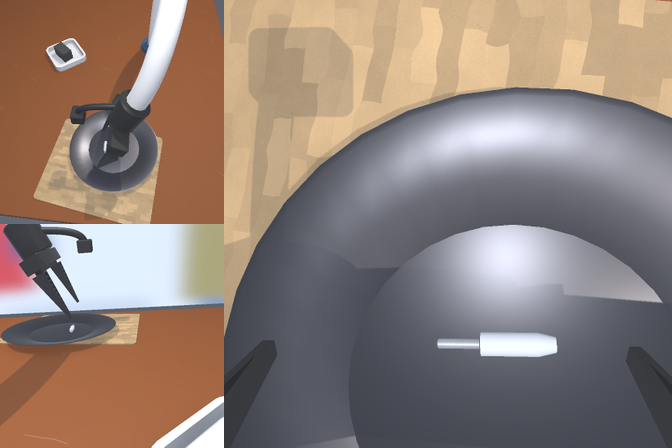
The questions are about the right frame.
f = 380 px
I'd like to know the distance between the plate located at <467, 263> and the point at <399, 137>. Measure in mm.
59 mm
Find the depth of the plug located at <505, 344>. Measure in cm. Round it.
15 cm
